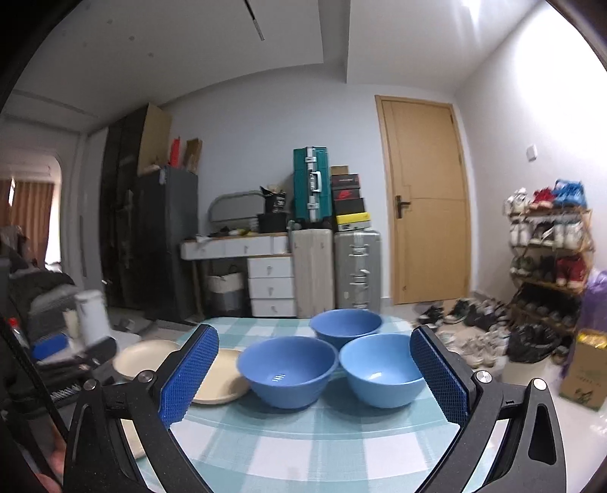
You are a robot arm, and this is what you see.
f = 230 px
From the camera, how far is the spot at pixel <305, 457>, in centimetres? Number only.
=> 23.2
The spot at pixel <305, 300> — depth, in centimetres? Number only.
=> 175.7
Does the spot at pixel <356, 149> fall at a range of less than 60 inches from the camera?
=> no
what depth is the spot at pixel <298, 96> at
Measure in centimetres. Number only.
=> 199.3
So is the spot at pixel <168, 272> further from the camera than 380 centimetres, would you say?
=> no
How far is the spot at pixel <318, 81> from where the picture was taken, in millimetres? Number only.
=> 1953
